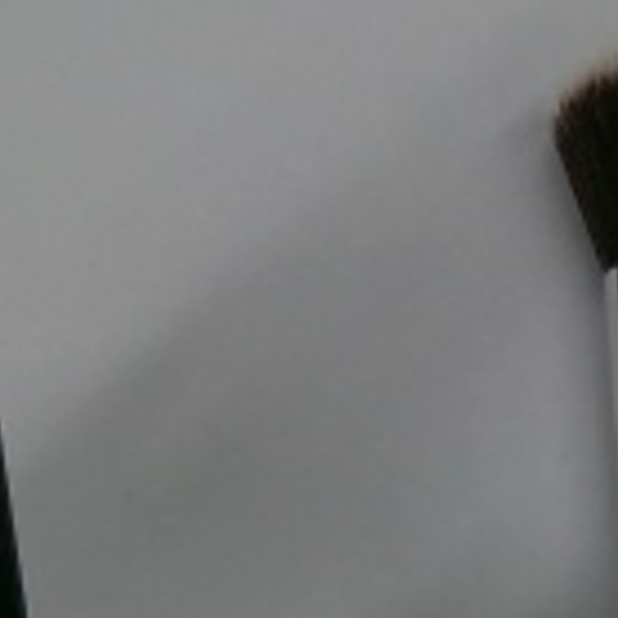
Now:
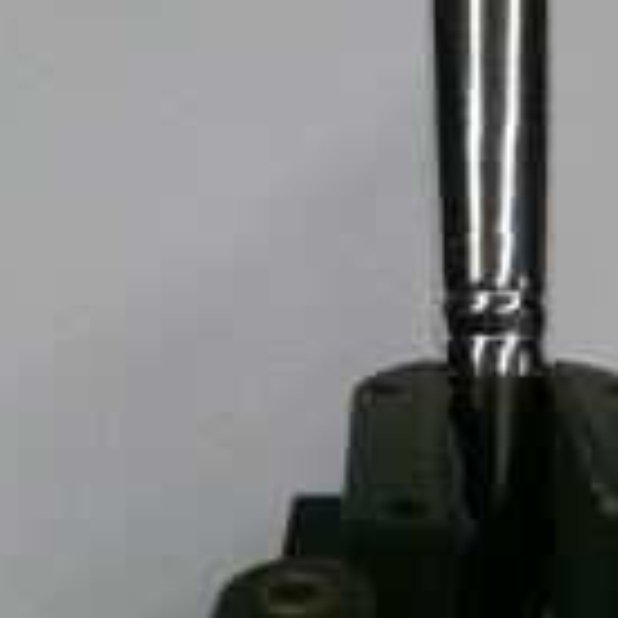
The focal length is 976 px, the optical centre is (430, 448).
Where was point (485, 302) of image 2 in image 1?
moved
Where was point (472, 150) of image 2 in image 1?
moved
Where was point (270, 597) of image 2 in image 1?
on the gripper
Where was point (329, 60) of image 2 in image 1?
out of view
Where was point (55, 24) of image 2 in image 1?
out of view
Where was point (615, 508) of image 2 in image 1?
on the gripper
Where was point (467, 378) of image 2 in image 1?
on the gripper
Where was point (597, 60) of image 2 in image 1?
out of view
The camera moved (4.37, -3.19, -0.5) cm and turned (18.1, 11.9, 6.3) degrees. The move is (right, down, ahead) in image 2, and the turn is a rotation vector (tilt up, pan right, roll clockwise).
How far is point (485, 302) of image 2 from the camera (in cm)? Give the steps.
Match in image 1: it moved, so can't triangulate
Depth by eye ~ 9.1 cm
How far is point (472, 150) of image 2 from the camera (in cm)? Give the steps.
Match in image 1: it moved, so can't triangulate
Depth by eye ~ 9.1 cm
